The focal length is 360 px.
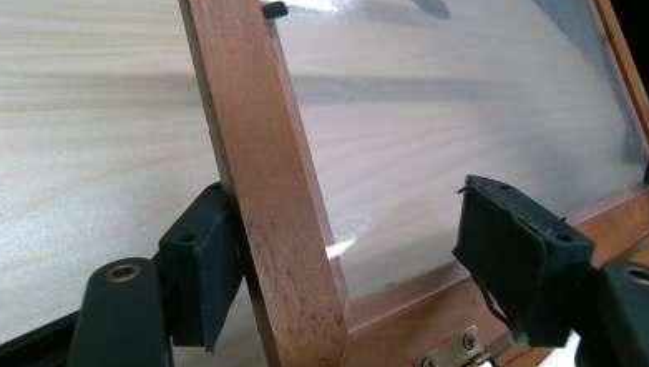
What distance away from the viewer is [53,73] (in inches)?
5.55

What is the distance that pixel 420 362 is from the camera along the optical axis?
74 mm

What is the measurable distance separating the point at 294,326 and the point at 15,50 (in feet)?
0.509

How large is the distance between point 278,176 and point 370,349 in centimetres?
4.0

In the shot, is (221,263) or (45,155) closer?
(221,263)

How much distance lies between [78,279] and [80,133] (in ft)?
0.182

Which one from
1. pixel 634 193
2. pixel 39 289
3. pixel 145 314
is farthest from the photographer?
pixel 634 193

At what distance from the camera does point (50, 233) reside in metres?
0.112

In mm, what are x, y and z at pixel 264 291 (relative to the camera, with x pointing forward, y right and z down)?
(72, -12, 22)

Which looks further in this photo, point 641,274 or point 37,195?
point 37,195

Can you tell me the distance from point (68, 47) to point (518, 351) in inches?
7.58

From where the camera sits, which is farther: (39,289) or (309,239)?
(39,289)

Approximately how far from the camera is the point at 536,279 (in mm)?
69

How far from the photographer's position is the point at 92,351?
1.89 inches

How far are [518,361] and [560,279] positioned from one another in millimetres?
28

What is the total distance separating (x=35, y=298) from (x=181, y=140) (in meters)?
0.073

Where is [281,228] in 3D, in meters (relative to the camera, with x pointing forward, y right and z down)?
(0.076, -0.009, 0.009)

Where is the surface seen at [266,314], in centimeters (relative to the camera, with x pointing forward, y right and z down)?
(7.1, -1.1, 2.6)

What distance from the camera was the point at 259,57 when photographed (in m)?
0.082

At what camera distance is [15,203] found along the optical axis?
113 millimetres

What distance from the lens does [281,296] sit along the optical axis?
73 millimetres

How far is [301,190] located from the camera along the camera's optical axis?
7.9cm

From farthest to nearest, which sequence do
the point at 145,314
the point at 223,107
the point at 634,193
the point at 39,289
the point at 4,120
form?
the point at 634,193
the point at 4,120
the point at 39,289
the point at 223,107
the point at 145,314
